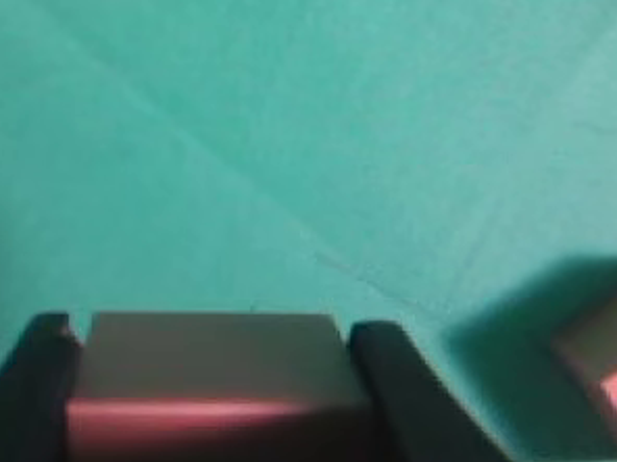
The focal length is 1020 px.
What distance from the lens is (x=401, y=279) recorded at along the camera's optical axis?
20.9 centimetres

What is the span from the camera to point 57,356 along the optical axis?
107 millimetres

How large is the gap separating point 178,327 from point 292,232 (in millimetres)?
81

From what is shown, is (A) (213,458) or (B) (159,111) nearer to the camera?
(A) (213,458)

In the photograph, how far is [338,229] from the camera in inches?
8.11

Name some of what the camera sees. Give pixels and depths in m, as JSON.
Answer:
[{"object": "held cube", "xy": [215, 411], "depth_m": 0.104}]

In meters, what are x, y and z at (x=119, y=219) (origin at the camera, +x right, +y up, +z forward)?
(-0.038, 0.002, 0.203)

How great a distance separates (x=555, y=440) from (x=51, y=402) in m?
0.140

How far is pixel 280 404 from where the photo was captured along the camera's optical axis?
10.5 centimetres

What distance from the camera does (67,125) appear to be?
0.655 feet

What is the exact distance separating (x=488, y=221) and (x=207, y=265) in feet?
0.185

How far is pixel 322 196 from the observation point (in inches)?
8.06

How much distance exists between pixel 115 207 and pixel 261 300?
0.114 ft

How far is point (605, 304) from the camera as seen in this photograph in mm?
210

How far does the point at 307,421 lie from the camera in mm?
105

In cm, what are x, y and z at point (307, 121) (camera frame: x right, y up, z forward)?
(0.0, 2.2, 20.2)

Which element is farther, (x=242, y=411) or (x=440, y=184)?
(x=440, y=184)
